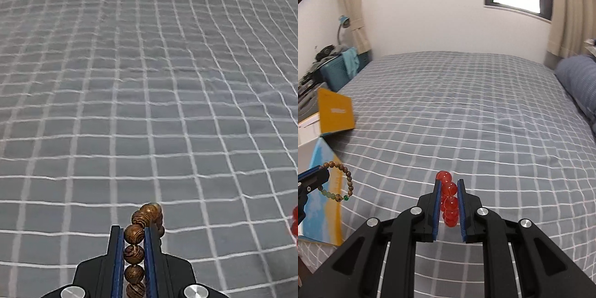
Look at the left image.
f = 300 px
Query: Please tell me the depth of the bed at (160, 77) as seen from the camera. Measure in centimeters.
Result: 52.6 cm or so.
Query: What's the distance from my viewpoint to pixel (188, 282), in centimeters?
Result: About 8.2 cm.
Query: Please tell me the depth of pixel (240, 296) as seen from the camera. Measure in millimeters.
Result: 256 mm.
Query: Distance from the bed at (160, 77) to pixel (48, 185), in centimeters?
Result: 28.8 cm
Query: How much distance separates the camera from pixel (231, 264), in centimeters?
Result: 28.0 cm.
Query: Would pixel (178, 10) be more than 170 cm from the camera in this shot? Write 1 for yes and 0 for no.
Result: 0
